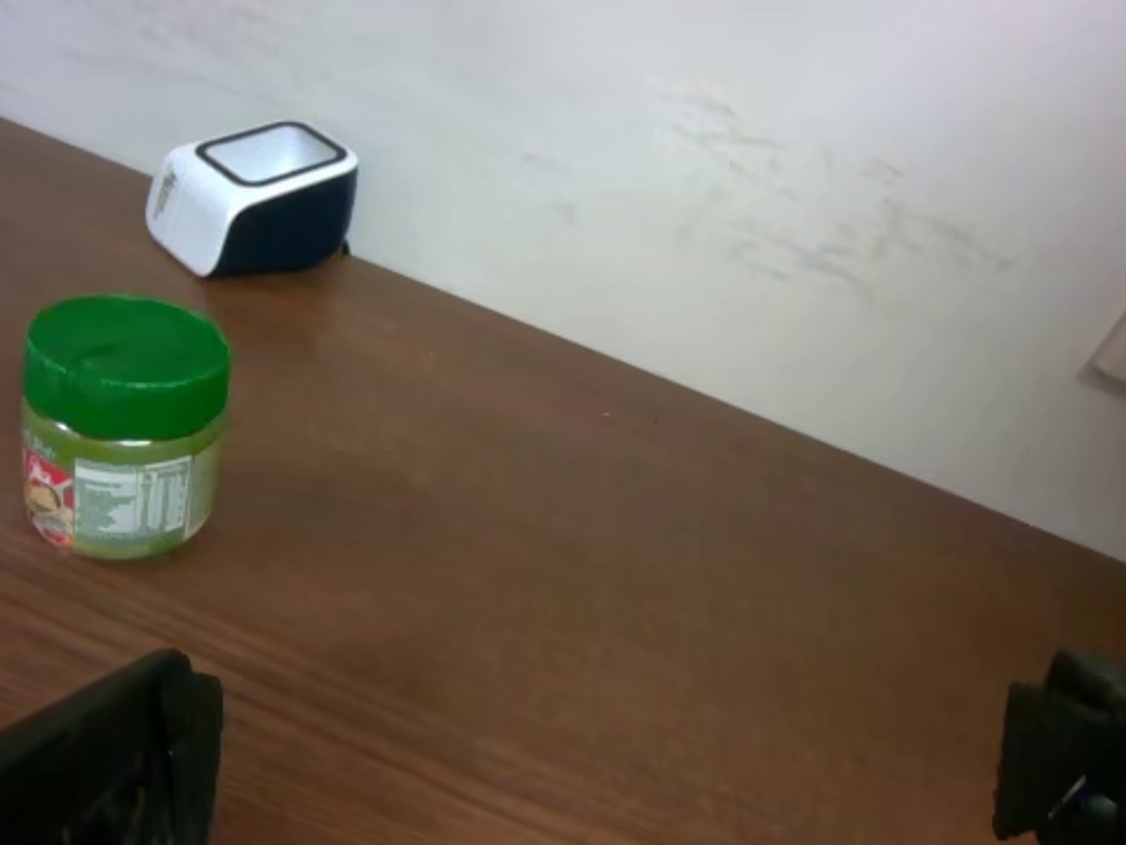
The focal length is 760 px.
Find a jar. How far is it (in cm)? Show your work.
Location: (127, 355)
Edges: (117, 558), (130, 295)
Size in pixels = sqrt((130 - 117)**2 + (558 - 295)**2) = 263 px
Actual size ~ 10.1 cm
Depth = focal length * actual size / size in pixels = 760 * 10.1 / 263 = 29.2 cm
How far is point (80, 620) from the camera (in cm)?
26.9
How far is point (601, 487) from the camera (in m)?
0.464
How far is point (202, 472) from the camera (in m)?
0.297
